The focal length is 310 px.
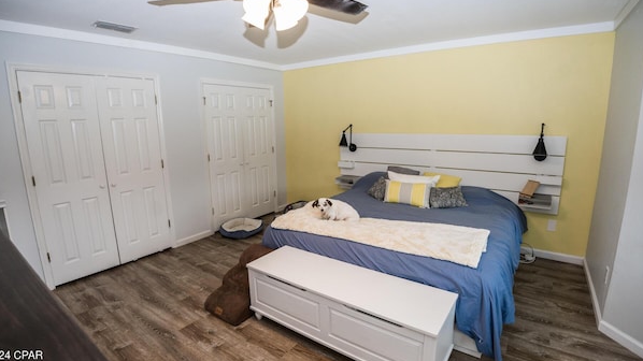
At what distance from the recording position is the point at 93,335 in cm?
234

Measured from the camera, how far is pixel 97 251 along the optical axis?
3216mm

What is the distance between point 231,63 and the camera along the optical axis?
4.22 m

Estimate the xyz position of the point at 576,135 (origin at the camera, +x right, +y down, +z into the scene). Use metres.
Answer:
(2.53, -0.44, 3.08)

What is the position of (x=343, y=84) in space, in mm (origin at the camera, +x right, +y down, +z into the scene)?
(315, -1373, 4418)

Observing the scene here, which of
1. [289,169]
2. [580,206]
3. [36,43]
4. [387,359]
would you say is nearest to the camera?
[387,359]

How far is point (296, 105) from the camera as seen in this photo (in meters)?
4.99

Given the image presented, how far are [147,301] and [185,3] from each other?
8.15ft

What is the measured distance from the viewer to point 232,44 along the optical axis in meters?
3.52

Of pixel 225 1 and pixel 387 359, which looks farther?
pixel 225 1

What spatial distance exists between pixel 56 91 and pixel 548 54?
4714mm

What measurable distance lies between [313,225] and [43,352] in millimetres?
2135

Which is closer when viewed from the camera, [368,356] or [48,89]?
[368,356]

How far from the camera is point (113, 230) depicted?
3.31m

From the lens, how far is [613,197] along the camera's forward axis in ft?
7.93

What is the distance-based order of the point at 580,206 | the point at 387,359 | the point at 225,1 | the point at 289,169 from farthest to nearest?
the point at 289,169 → the point at 580,206 → the point at 225,1 → the point at 387,359

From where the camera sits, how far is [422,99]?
12.5 feet

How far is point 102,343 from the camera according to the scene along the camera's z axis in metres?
2.25

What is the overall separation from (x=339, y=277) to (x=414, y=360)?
662 mm

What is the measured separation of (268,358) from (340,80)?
141 inches

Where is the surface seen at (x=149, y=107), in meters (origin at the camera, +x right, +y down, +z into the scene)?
(-1.92, -0.81, 3.47)

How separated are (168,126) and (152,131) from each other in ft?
0.66

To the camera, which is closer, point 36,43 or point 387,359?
point 387,359
